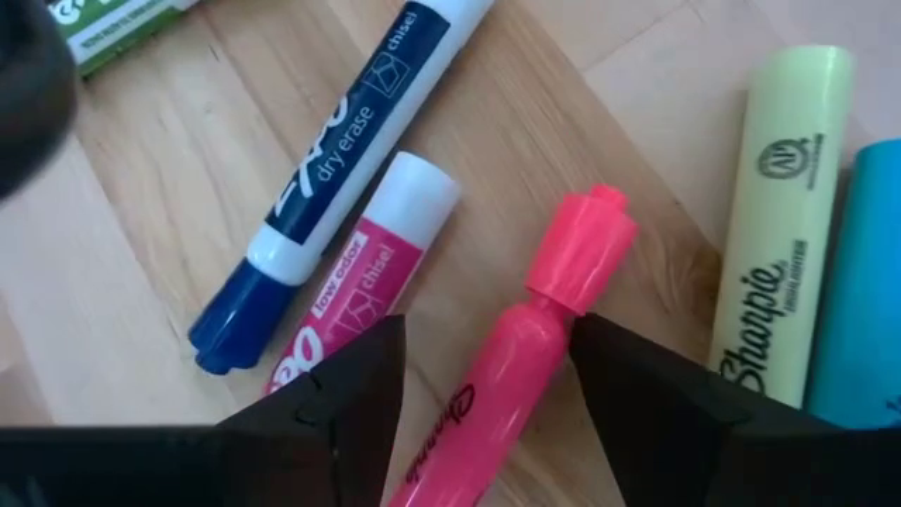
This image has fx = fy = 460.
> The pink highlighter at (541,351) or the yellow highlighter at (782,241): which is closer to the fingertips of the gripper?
pink highlighter
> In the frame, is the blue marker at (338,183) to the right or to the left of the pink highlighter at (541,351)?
left
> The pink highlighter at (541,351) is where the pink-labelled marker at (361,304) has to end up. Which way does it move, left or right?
right
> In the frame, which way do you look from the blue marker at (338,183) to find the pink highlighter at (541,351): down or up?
down
